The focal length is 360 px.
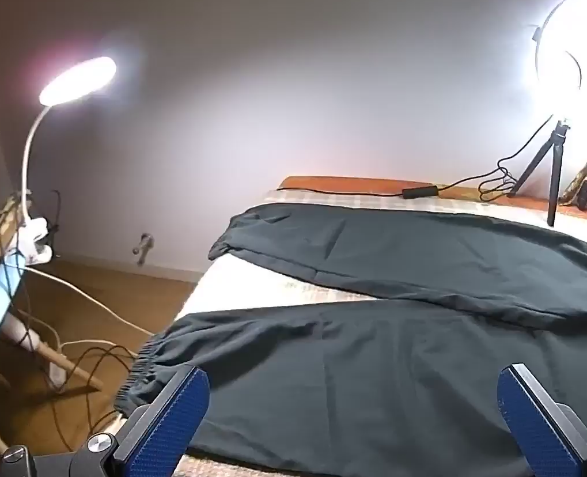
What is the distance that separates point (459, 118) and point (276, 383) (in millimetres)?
550

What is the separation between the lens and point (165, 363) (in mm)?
319

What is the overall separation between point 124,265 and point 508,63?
44.04 inches

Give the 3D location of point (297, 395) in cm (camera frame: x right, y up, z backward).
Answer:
(0.0, -12.9, -27.6)

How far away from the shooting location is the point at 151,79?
28.06 inches

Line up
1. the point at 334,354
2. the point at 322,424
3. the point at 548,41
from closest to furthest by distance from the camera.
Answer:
the point at 322,424 < the point at 334,354 < the point at 548,41

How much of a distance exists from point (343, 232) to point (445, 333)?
0.226 metres

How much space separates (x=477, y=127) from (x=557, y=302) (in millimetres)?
378

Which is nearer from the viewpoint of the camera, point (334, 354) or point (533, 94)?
point (334, 354)

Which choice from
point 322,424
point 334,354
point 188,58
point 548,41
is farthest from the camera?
point 188,58

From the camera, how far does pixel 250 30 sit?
60.8 cm

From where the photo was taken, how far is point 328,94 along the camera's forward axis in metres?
0.636

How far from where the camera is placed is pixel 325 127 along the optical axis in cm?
66.9

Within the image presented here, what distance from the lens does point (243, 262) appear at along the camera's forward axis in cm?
46.9

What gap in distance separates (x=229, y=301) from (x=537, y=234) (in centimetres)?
45.5

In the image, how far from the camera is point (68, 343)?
2.564 feet

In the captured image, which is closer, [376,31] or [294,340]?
[294,340]

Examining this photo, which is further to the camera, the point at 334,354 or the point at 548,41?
the point at 548,41

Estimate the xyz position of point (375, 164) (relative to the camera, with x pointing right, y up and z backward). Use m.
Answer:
(0.157, 0.147, -0.676)

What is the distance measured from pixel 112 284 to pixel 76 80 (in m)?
0.796

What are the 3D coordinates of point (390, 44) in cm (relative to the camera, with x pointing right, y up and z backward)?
(15.7, 35.0, -55.2)

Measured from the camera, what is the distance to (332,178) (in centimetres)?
69.6

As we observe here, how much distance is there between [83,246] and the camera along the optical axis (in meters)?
1.057
